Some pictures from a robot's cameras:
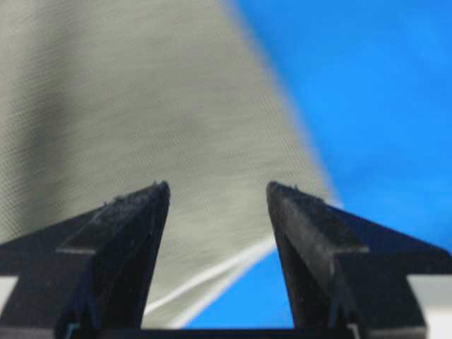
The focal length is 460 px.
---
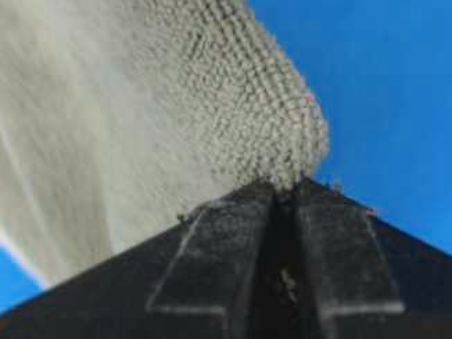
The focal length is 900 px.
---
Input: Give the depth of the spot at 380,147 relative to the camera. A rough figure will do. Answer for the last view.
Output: It's about 14 inches away.
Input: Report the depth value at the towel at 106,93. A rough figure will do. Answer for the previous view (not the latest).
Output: Depth: 10 inches.
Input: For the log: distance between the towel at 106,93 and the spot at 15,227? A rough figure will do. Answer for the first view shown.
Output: 3 inches
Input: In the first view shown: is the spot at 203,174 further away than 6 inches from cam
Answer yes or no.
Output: Yes
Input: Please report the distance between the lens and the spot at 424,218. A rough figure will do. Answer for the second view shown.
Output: Maybe 14 inches.
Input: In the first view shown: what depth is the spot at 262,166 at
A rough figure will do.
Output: About 10 inches from the camera.
